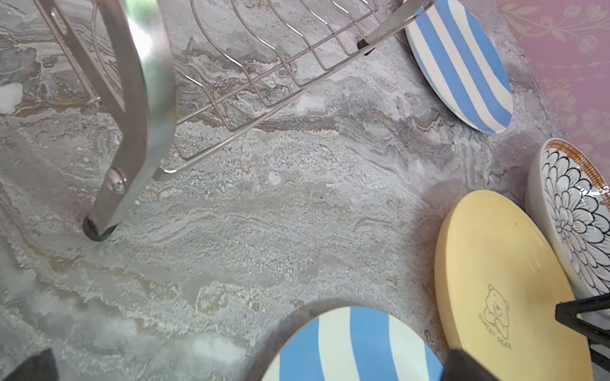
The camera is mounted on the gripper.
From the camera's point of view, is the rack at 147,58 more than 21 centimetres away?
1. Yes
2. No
2
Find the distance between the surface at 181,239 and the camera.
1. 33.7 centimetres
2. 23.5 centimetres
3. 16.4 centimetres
2
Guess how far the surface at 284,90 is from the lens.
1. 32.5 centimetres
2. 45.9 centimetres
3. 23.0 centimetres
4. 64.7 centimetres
1
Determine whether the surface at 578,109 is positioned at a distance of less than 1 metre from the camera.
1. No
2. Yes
2
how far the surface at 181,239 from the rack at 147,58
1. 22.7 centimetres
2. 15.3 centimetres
2
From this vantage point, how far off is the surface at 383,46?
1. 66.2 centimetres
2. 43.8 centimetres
2
